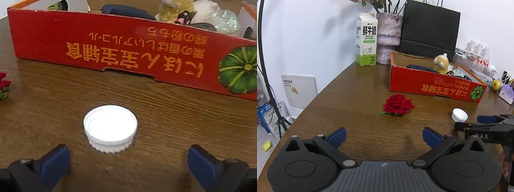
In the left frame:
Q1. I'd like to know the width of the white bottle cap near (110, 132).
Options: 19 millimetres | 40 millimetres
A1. 40 millimetres

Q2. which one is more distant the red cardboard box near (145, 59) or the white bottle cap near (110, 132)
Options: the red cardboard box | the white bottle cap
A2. the red cardboard box

